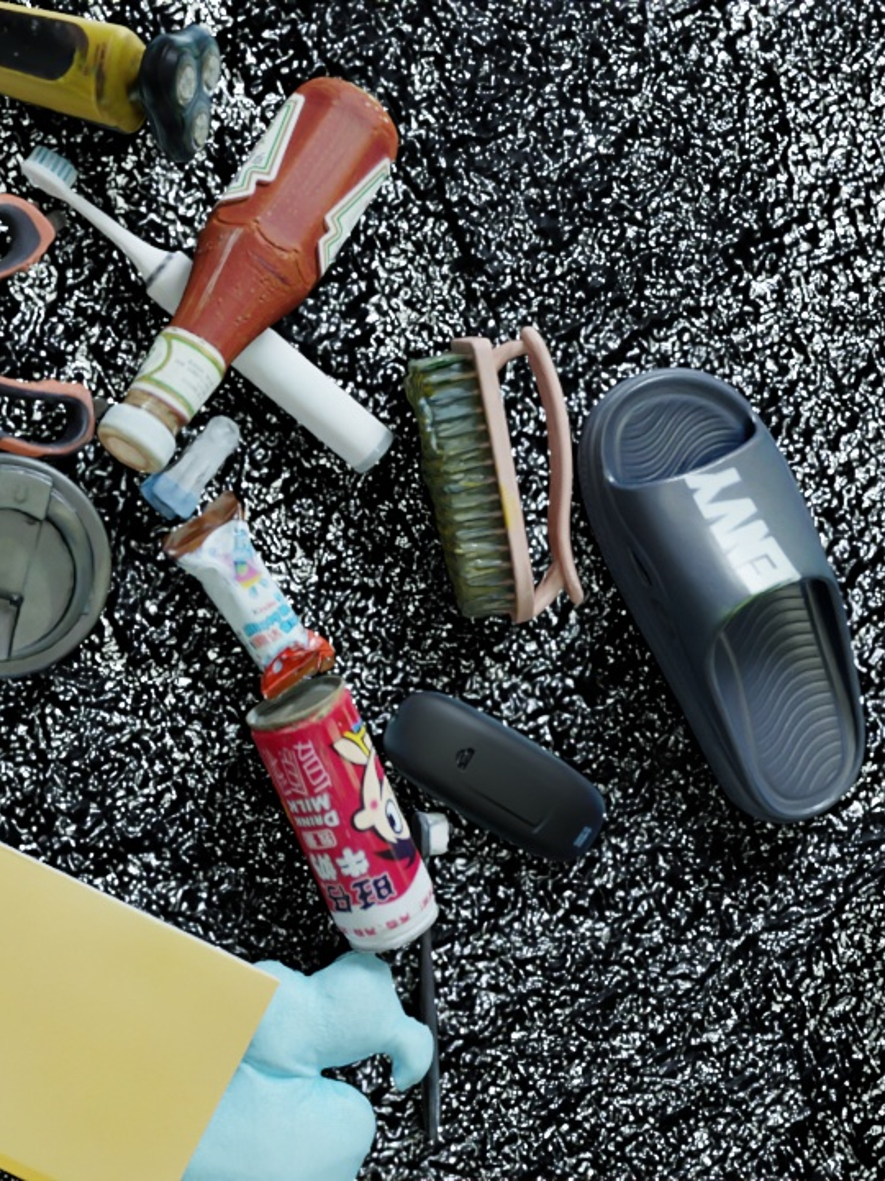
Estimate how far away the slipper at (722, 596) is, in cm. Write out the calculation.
Opposite edges: (628, 378), (840, 799)
Physical size parallel to the image plane ≈ 24.6 cm
Apparent size = sqrt((840 - 628)^2 + (799 - 378)^2) = 471 px
Focal length ≈ 1500 px
Distance from the camera = focal length * physical size / apparent size = 1500 * 24.6 / 471 = 78.3 cm
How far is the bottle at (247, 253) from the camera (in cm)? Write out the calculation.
Opposite edges: (369, 94), (118, 461)
Physical size parallel to the image plane ≈ 20.4 cm
Apparent size = sqrt((369 - 118)^2 + (461 - 94)^2) = 445 px
Distance from the camera = focal length * physical size / apparent size = 1500 * 20.4 / 445 = 68.8 cm
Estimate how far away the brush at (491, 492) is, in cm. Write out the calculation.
Opposite edges: (474, 337), (530, 621)
Physical size parallel to the image plane ≈ 14.4 cm
Apparent size = sqrt((530 - 474)^2 + (621 - 337)^2) = 289 px
Distance from the camera = focal length * physical size / apparent size = 1500 * 14.4 / 289 = 74.7 cm
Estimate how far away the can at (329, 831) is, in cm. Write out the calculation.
Opposite edges: (289, 689), (405, 947)
Physical size parallel to the image plane ≈ 14.2 cm
Apparent size = sqrt((405 - 289)^2 + (947 - 689)^2) = 283 px
Distance from the camera = focal length * physical size / apparent size = 1500 * 14.2 / 283 = 75.3 cm
